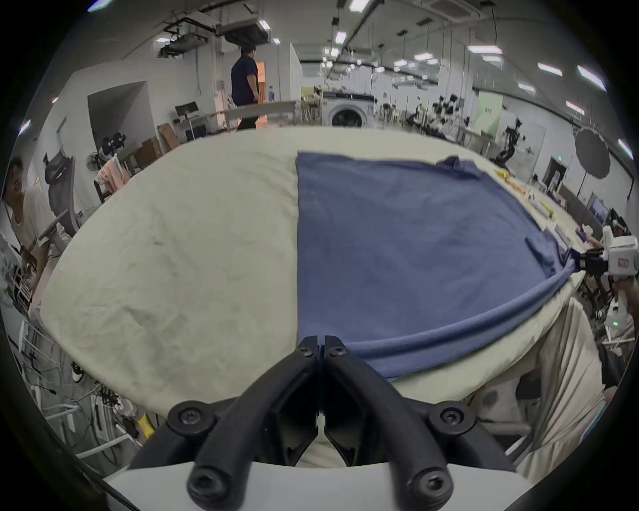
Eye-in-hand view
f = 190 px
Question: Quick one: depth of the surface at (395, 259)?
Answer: Around 0.206 m.

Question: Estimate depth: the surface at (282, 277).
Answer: Depth: 0.185 m.

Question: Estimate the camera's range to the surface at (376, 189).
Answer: 0.315 m, roughly.

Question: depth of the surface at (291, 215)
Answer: Depth: 0.254 m.

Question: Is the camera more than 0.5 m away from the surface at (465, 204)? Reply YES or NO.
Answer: NO

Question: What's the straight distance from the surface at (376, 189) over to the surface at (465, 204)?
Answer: About 0.205 m apart.

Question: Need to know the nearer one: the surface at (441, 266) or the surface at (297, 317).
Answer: Looks like the surface at (297, 317).

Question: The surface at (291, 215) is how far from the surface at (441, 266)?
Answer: Roughly 0.208 m.

